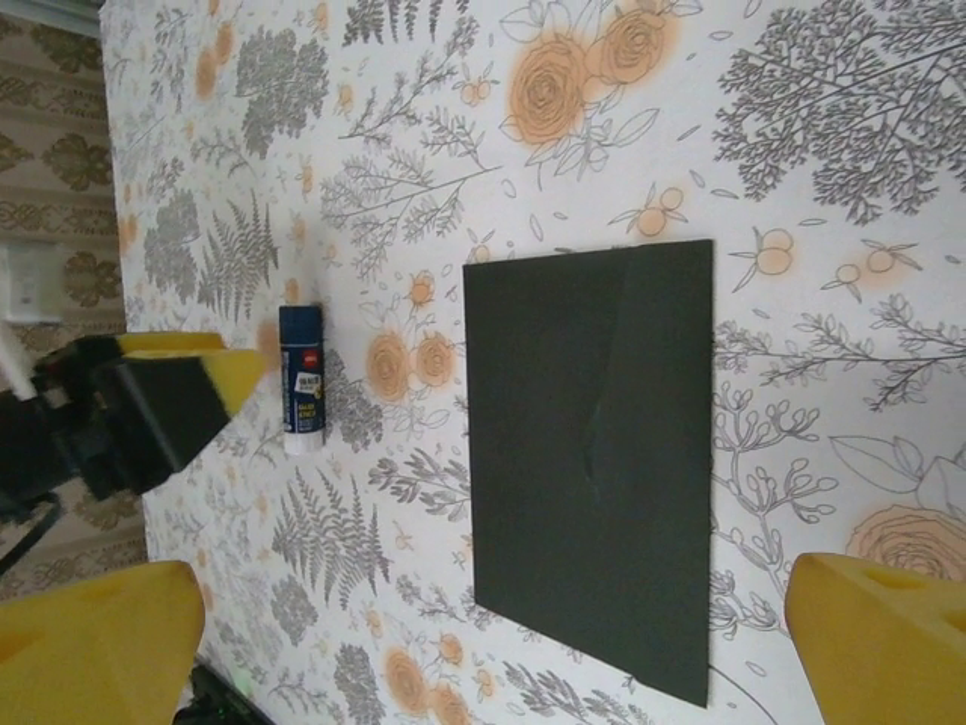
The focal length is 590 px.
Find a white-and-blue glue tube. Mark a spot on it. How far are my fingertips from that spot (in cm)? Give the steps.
Where the fingertips would meet: at (494, 586), depth ~ 9.3 cm
White-and-blue glue tube: at (299, 323), depth ~ 37.5 cm
Forward = object depth - fingertip depth = 37.5 - 9.3 = 28.2 cm
Right of the fingertips ~ -12.1 cm
Down from the fingertips ~ -6.0 cm
Straight-line distance = sqrt(forward**2 + right**2 + down**2) = sqrt(28.2**2 + (-12.1)**2 + (-6.0)**2) = 31.3 cm
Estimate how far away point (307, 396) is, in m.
0.382
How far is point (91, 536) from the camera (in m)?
0.728
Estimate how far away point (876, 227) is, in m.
0.174
